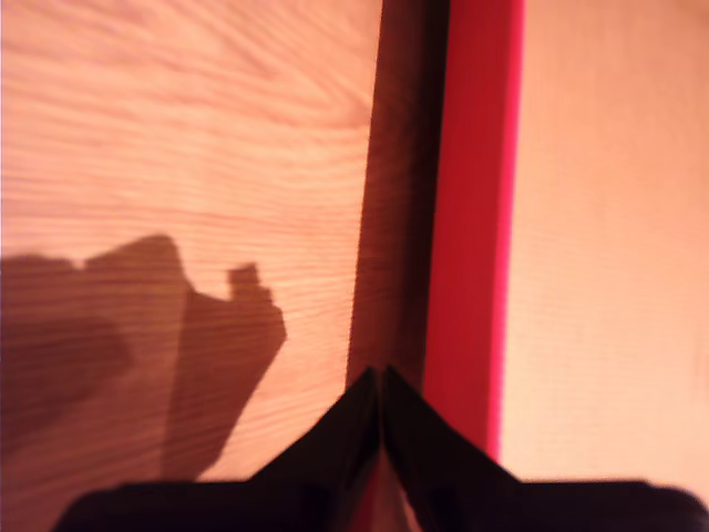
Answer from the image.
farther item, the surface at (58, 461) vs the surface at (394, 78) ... surface at (394, 78)
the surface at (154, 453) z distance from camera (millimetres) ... 135
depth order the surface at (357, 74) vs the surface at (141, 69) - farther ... surface at (357, 74)
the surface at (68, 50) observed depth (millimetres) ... 118
